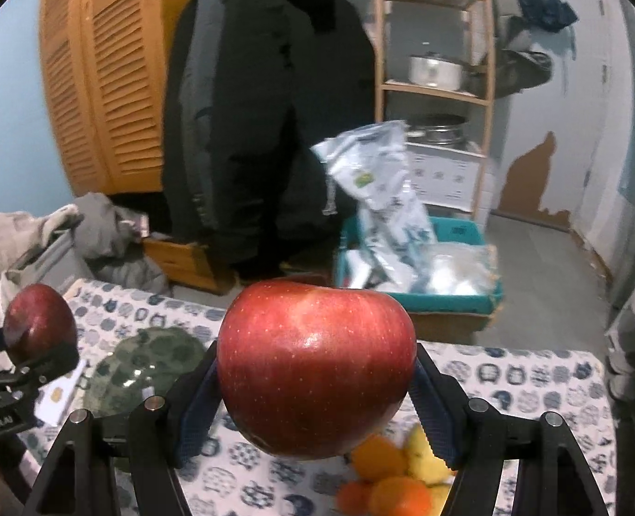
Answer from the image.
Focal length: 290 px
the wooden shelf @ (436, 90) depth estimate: 58.2 cm
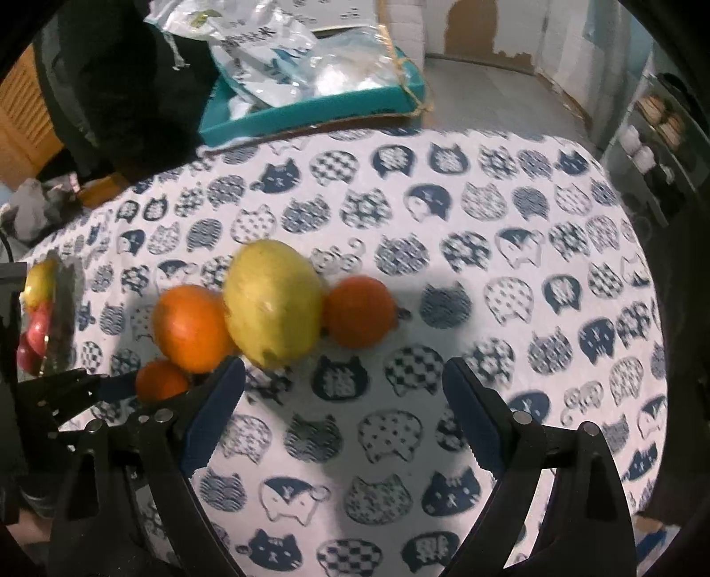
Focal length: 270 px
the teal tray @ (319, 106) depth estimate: 32.2 cm
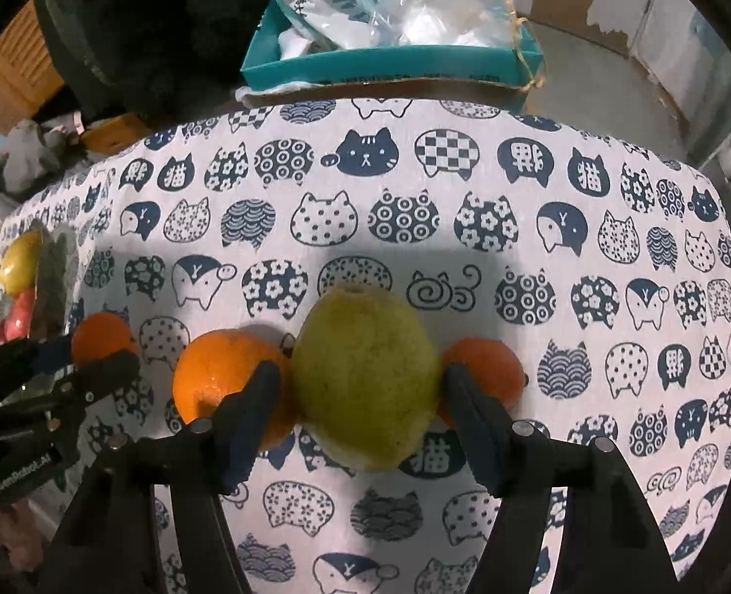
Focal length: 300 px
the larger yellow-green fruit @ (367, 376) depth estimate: 9.4 cm
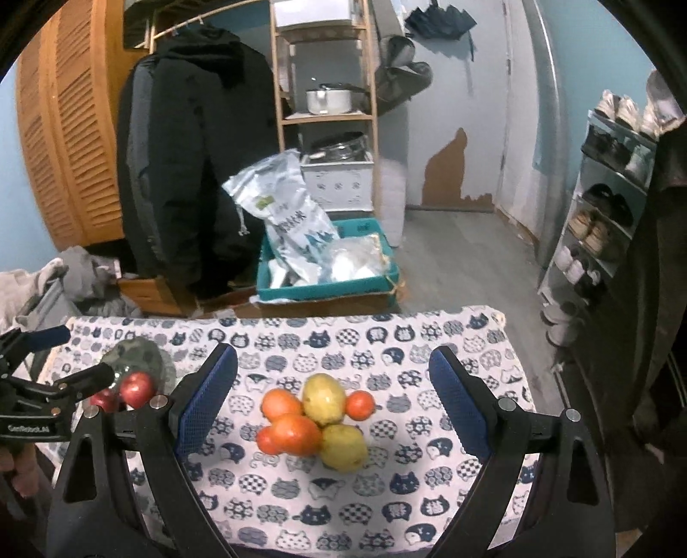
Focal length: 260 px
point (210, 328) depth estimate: 48.3 cm
